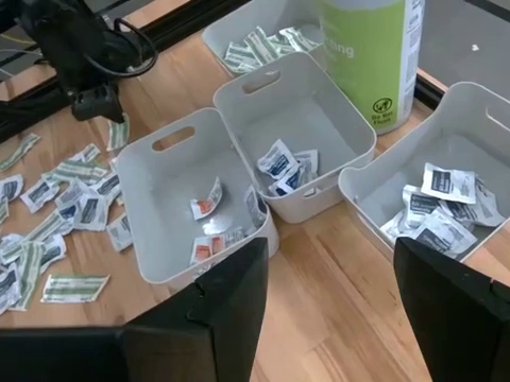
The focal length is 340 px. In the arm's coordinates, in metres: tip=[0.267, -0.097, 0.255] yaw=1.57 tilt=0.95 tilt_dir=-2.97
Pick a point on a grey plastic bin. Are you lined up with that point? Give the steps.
Grey plastic bin: at (480, 136)
Where the gripper would land, going straight down: (377, 355)
Offset right in the picture ≈ 0.146 m
Offset up in the picture ≈ 0.228 m
Picture right, in the arm's axes = (cos(yaw), sin(yaw)) = (cos(1.57), sin(1.57)) = (0.001, 1.000)
Picture up, in the arm's axes = (-sin(yaw), cos(yaw)) = (-1.000, 0.001)
Move = offset right × picture right + offset up × picture up = 0.146 × (0.001, 1.000) + 0.228 × (-1.000, 0.001) = (-0.228, 0.146) m
Target = tip + move = (0.267, -0.097) + (-0.228, 0.146) = (0.039, 0.049) m
Distance to move = √((-0.228)² + 0.146²) = 0.271 m
Lined up (within 0.02 m)? 0.271 ≥ 0.02, so no
